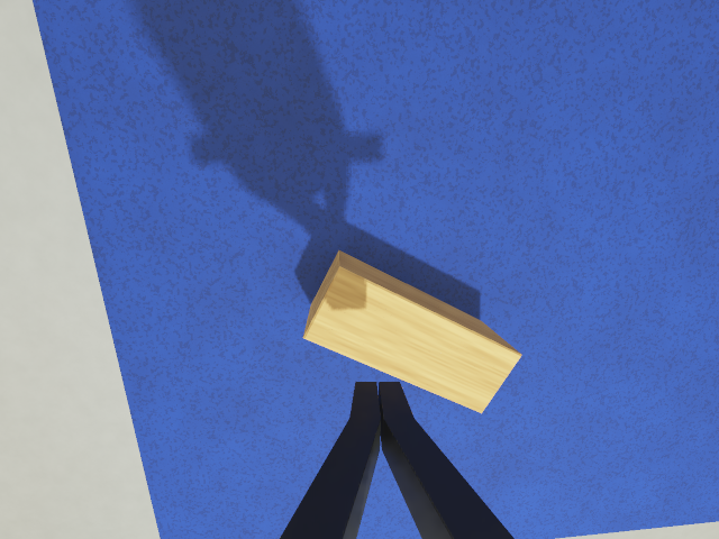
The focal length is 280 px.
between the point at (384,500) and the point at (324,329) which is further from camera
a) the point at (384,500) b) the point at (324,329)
a
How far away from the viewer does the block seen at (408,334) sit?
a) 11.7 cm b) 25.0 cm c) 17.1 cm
c
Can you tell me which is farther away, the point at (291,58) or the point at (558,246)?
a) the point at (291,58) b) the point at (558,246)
b
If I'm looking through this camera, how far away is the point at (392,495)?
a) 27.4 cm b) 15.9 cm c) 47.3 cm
a
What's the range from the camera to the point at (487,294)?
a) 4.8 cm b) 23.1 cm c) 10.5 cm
b
